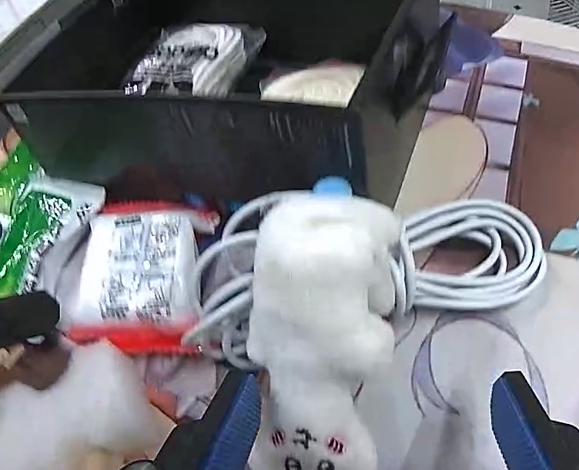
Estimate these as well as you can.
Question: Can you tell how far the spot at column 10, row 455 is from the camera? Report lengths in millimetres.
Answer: Roughly 138 millimetres from the viewpoint.

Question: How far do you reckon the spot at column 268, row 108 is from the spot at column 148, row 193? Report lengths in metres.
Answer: Somewhere around 0.090 metres.

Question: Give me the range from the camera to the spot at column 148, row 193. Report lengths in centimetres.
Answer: The depth is 19.8 centimetres.

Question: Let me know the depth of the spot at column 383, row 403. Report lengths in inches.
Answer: It's 5.7 inches away.

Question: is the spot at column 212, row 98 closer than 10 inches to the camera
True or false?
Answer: True

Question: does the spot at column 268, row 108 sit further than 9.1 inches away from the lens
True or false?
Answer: False

